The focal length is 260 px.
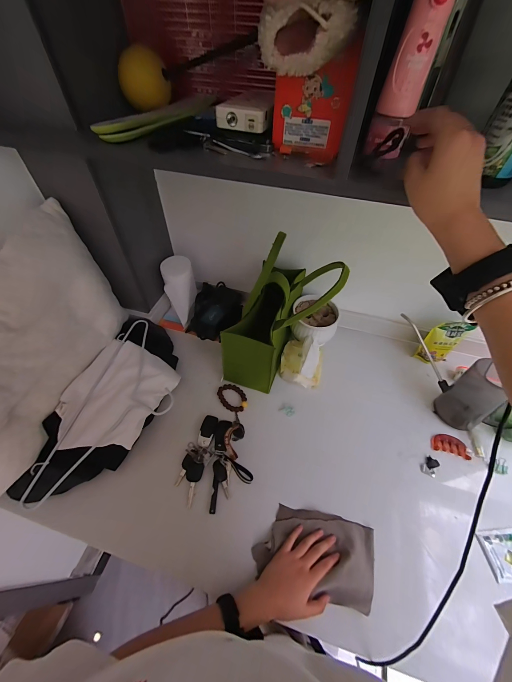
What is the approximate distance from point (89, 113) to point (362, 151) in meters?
0.470

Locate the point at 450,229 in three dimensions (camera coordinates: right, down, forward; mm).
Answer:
(190, -109, 258)

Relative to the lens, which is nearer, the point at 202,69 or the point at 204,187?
the point at 202,69

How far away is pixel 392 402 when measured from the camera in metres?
0.668

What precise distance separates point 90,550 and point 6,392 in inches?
36.87

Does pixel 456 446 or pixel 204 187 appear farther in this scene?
pixel 204 187

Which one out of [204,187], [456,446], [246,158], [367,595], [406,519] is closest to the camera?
[246,158]

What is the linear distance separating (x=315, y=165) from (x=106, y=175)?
0.406m

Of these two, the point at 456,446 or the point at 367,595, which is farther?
the point at 456,446

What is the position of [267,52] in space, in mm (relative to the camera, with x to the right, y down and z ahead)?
(13, -327, 299)

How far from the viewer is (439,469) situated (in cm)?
58.5

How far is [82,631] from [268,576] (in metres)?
1.162

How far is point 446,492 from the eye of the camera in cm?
55.2

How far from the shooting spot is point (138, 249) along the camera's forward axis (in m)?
0.666

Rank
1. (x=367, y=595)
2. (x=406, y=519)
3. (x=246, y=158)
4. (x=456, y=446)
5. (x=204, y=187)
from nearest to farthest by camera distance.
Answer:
(x=246, y=158)
(x=367, y=595)
(x=406, y=519)
(x=456, y=446)
(x=204, y=187)

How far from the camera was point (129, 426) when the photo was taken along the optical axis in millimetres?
551

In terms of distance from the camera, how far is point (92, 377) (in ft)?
2.006

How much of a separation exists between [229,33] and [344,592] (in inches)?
38.24

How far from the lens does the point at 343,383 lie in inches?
27.35

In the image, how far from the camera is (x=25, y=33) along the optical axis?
1.159 feet

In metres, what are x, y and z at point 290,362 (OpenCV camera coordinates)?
(0.094, 0.058, 0.715)

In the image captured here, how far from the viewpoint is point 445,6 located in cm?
27.0

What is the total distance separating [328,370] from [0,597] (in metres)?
1.113
